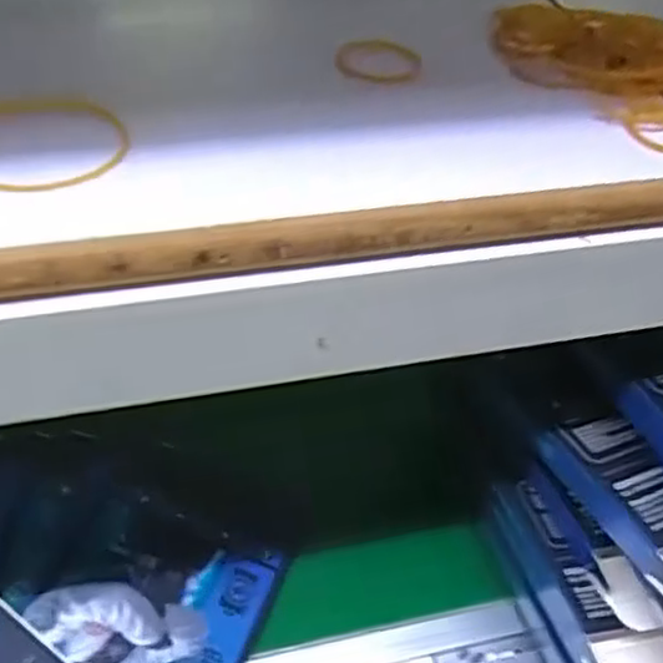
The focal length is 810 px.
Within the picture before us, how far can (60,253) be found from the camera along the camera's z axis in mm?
188

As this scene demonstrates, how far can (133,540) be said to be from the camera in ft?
1.231

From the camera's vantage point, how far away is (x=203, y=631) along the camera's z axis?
0.354m

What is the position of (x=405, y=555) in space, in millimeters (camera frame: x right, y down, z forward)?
(42, 128, 468)

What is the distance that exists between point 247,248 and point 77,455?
0.243 m

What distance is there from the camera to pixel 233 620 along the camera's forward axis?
0.360 meters

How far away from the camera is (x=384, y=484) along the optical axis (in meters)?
0.476

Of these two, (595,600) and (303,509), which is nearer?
(595,600)

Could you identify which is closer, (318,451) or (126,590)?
(126,590)

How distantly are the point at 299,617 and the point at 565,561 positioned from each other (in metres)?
0.177

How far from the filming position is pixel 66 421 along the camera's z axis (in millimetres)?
422

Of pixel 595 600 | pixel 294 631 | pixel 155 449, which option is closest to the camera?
pixel 595 600

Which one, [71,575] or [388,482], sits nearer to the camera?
[71,575]

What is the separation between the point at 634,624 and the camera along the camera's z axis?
0.316 m

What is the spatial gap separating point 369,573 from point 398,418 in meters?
0.090

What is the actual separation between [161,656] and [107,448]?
11.2 centimetres

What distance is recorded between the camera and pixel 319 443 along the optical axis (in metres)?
0.481

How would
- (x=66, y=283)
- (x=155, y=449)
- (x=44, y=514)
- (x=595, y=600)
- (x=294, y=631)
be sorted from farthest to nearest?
(x=294, y=631), (x=155, y=449), (x=44, y=514), (x=595, y=600), (x=66, y=283)

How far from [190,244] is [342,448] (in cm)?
30.0

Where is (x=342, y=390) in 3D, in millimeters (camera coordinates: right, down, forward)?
(6, 35, 483)

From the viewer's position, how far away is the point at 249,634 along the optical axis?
35.9 centimetres

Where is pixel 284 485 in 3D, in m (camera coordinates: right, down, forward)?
(-0.027, 0.090, 0.476)

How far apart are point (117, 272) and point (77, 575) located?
21.1 cm
